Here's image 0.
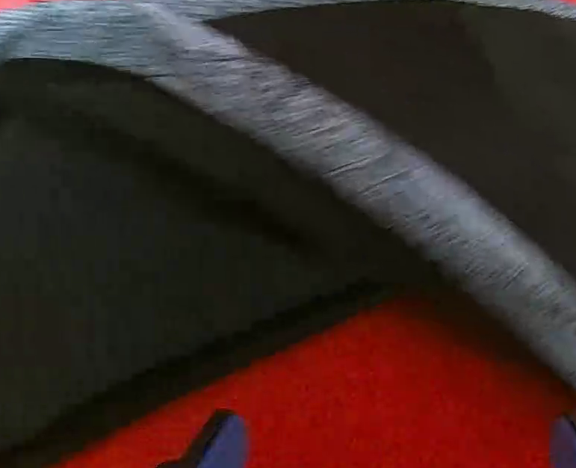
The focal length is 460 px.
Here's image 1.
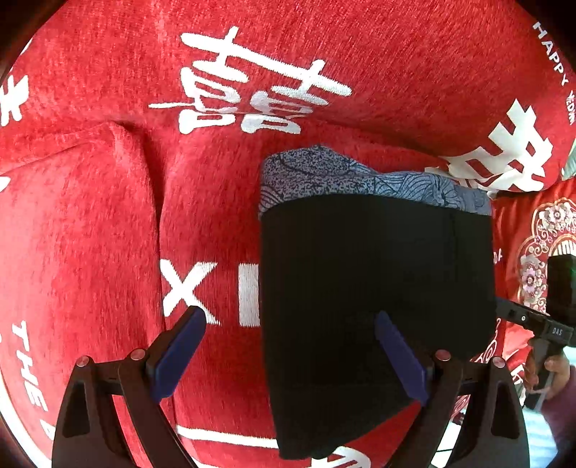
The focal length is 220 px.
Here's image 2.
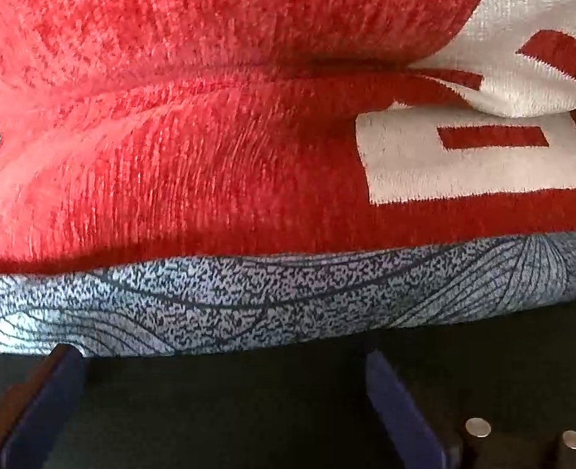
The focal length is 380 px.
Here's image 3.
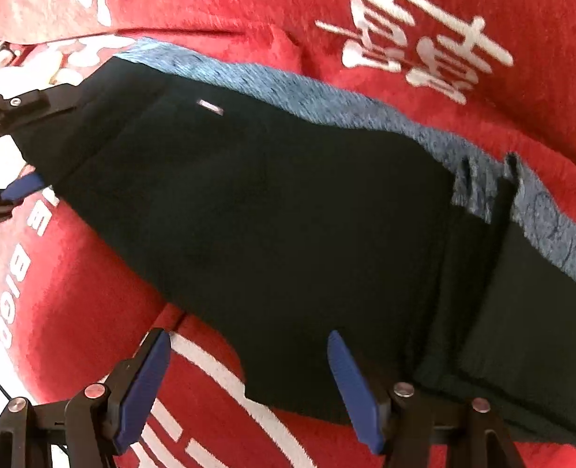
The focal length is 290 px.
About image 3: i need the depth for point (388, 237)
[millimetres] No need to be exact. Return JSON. {"value_mm": 167}
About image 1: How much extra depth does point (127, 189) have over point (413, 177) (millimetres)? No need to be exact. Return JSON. {"value_mm": 21}
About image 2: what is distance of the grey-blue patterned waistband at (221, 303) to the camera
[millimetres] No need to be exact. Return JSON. {"value_mm": 116}
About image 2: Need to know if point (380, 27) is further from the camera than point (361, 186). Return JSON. {"value": false}
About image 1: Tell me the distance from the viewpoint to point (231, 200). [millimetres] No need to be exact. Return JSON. {"value_mm": 184}
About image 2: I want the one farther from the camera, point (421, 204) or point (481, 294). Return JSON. {"value": "point (421, 204)"}
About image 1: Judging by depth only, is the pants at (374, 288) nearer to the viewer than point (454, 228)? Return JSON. {"value": true}
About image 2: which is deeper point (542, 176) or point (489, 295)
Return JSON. {"value": "point (542, 176)"}
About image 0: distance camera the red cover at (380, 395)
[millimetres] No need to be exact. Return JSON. {"value_mm": 174}
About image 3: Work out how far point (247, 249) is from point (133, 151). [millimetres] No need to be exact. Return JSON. {"value_mm": 117}
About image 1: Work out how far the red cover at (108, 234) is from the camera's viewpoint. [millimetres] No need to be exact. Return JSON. {"value_mm": 147}
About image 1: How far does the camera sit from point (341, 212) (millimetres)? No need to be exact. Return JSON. {"value_mm": 129}
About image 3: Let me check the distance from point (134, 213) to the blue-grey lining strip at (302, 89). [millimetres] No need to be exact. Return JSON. {"value_mm": 155}
